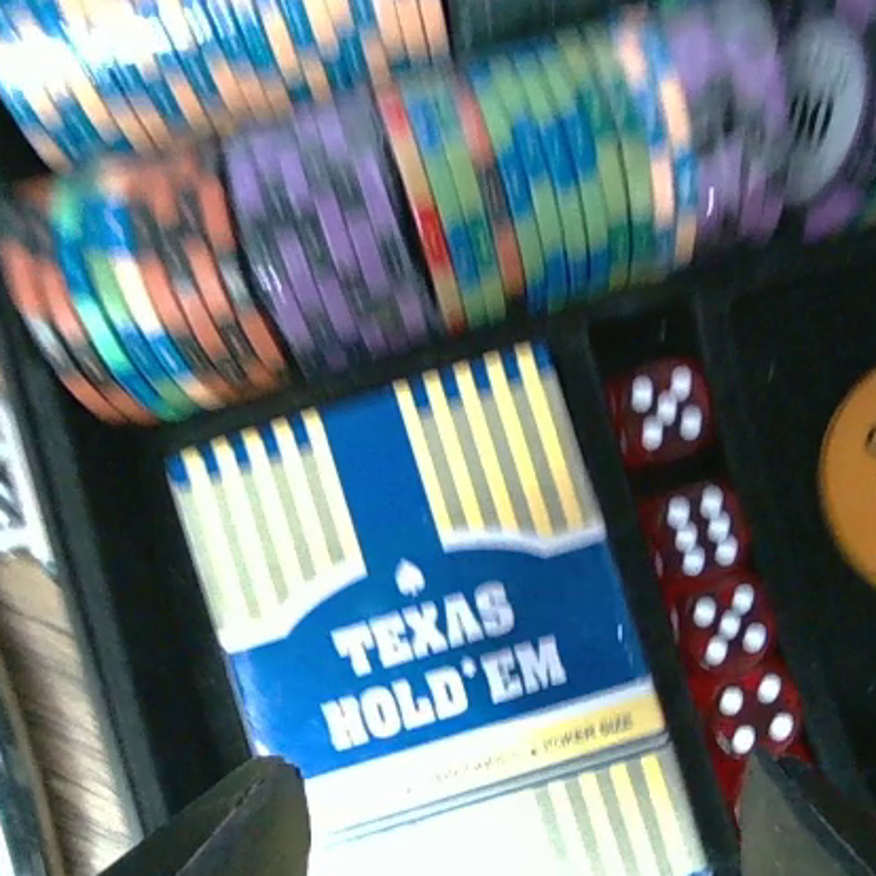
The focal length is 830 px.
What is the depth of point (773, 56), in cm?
12.1
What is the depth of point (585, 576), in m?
0.134
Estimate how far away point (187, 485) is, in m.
0.134
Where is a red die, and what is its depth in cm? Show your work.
Position in the image: (663, 400)
Edge pixels: (649, 363), (674, 459)
Span in pixels = √((674 − 649)² + (459 − 363)²) = 99 px
Real span ≈ 1.7 cm
Depth = focal length × real span / span in pixels = 830 × 1.7 / 99 = 14.3 cm
